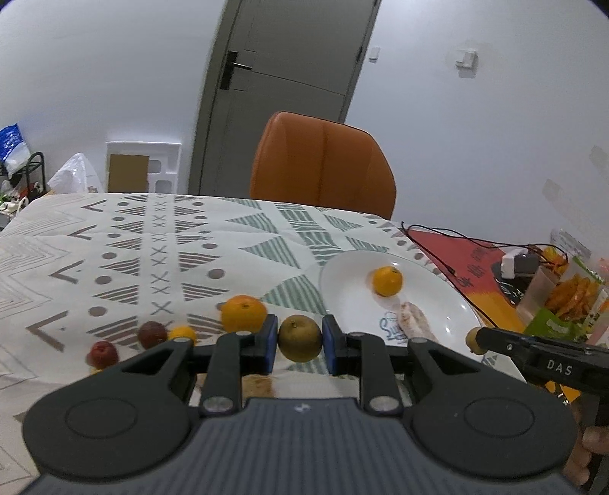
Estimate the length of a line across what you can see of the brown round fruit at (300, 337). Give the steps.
Physical size ≈ 2.4 cm
Endpoints: (300, 314), (300, 363)
Size in the image = 363 − 314 = 49 px
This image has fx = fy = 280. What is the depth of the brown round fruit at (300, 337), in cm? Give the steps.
Distance = focal length × physical size ÷ size in the image = 280 × 2.4 ÷ 49 = 13.7 cm
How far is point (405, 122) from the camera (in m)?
1.176
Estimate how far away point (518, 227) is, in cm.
69.7
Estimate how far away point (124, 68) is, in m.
1.043
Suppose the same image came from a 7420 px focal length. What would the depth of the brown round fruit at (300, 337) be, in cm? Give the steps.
Distance = focal length × physical size ÷ size in the image = 7420 × 2.4 ÷ 49 = 363.4 cm
